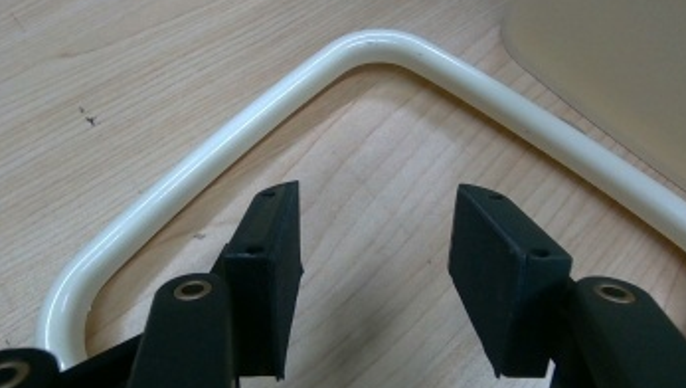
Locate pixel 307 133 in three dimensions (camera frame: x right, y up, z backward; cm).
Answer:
(-1.3, 2.2, -15.9)

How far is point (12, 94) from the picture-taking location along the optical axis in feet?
0.546

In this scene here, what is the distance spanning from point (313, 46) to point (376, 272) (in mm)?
98

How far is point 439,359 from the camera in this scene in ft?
0.407

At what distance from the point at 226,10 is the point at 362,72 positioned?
6.8 centimetres

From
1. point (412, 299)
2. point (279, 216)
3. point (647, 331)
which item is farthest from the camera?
point (412, 299)

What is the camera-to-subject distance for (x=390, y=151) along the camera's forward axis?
0.156 metres

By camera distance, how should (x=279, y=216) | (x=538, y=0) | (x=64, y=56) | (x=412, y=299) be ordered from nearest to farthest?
(x=279, y=216) → (x=412, y=299) → (x=538, y=0) → (x=64, y=56)

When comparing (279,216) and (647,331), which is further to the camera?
(279,216)

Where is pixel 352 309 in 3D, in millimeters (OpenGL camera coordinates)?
(3, -35, -130)

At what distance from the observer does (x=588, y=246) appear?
0.140m

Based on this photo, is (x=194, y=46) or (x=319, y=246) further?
(x=194, y=46)

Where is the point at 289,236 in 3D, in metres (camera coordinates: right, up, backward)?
(-0.011, -0.009, -0.091)

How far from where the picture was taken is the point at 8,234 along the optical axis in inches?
5.52

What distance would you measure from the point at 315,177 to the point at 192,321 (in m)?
0.092

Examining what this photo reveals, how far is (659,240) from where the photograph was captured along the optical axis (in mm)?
141

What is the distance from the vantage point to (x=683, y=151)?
0.145 m

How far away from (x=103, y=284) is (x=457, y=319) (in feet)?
0.351

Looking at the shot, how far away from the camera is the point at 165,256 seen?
0.137 metres

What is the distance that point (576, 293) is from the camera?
0.231ft

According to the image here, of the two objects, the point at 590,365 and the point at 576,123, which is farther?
the point at 576,123

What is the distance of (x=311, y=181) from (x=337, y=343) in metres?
0.055

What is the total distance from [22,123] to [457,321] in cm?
17.1
